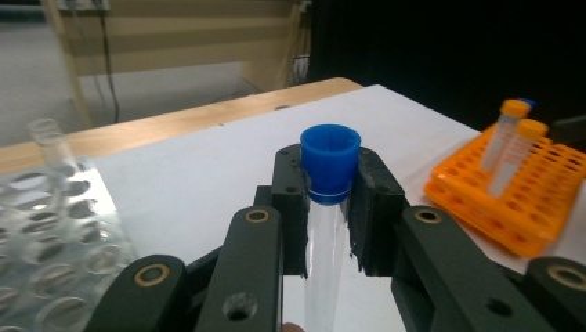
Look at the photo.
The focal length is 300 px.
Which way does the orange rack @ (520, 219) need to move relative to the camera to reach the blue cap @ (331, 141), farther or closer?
Closer
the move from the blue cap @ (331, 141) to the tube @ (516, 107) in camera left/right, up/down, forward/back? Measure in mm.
210 millimetres to the right; 51 millimetres up; 196 millimetres forward
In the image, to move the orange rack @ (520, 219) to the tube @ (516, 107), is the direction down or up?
Up
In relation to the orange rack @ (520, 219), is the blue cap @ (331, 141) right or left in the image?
Left
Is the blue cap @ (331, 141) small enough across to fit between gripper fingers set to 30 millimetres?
Yes
